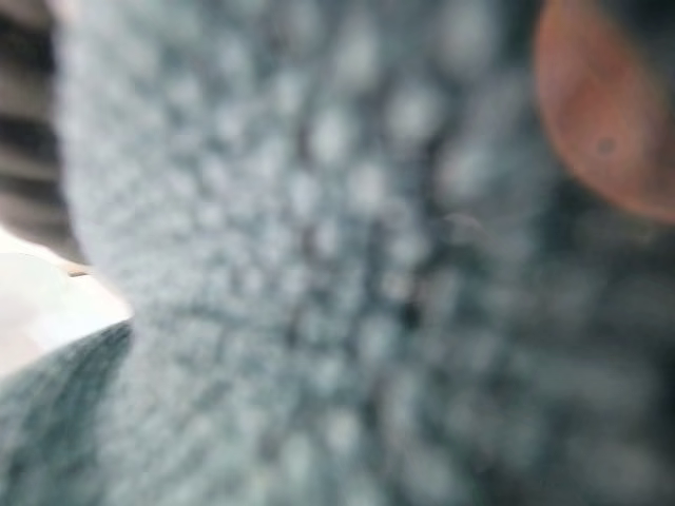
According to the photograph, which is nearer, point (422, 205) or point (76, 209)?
point (422, 205)

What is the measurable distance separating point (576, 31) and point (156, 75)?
85 millimetres

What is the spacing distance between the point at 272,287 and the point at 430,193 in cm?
3.3

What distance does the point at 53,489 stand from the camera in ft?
0.176

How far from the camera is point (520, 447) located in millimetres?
44

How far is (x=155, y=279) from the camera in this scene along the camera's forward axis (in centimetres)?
8.2

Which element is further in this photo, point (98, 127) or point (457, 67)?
point (98, 127)

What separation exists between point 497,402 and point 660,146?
6.7 centimetres

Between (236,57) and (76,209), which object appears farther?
(76,209)

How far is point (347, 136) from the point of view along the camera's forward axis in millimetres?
50

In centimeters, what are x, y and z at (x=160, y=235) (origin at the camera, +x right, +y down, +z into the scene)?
(-3.9, -0.7, 7.3)

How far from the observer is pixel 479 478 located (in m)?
0.044

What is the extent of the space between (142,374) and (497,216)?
0.083 m

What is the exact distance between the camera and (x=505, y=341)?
51mm

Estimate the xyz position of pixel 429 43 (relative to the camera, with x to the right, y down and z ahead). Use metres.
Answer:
(0.015, -0.034, 0.049)

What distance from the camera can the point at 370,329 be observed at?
3.03 inches

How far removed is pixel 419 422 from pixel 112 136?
0.298 feet

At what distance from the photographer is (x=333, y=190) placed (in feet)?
0.177

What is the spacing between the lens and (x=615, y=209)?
0.224 feet

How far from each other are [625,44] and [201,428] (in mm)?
117

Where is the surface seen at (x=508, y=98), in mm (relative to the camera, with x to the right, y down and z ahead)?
(29, -27, 52)
